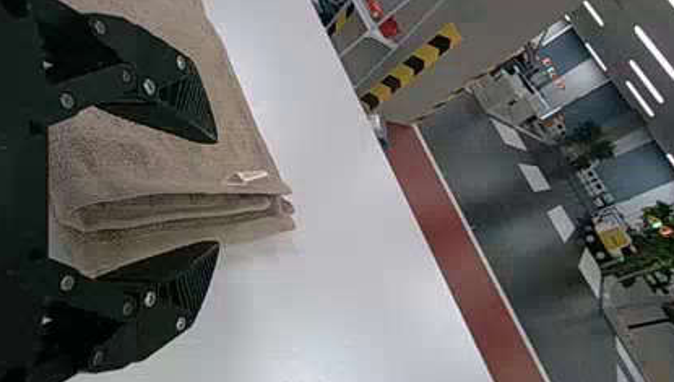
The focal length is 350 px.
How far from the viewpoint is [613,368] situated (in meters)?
4.068

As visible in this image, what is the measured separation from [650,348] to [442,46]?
23.227 ft

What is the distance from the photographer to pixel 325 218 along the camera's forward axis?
1.187 ft

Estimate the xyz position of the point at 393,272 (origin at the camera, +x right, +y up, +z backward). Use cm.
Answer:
(6.4, -9.1, -39.4)

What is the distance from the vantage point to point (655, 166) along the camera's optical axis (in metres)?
10.875

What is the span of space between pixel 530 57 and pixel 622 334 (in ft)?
25.330

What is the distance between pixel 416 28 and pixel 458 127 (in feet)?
8.327

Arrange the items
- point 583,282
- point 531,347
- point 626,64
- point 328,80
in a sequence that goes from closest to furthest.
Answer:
point 328,80
point 531,347
point 583,282
point 626,64

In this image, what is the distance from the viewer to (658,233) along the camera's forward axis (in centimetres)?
719.1

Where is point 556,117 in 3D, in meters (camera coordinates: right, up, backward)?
(7.381, 2.465, -11.664)

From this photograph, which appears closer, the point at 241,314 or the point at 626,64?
the point at 241,314

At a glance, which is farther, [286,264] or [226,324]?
[286,264]

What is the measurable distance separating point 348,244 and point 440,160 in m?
3.107

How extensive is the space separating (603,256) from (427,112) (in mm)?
6671

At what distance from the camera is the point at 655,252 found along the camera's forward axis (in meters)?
6.674

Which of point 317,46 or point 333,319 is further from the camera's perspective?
point 317,46

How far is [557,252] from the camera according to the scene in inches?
196.65

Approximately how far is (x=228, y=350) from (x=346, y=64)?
96.22 inches

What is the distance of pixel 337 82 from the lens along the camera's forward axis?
1.758 ft

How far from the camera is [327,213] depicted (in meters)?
0.367

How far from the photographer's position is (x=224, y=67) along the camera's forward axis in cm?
33.6

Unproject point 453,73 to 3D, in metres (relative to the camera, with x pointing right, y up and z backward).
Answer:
(0.821, 0.823, -2.456)

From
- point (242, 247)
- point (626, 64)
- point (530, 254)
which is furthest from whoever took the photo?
point (626, 64)
